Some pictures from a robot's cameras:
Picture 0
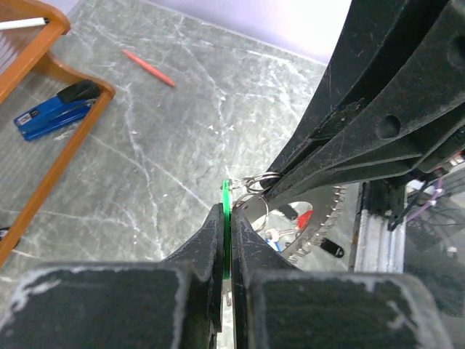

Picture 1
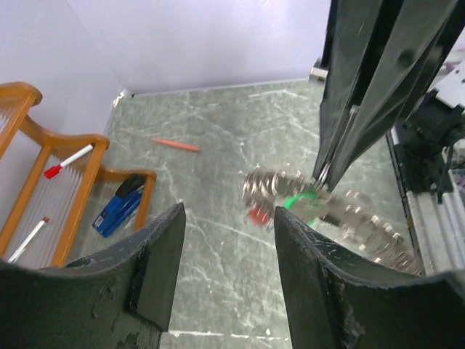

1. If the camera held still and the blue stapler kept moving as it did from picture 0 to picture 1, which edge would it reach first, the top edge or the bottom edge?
The bottom edge
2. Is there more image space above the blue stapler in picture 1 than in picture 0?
Yes
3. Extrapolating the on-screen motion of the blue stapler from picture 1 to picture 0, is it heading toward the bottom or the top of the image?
The top
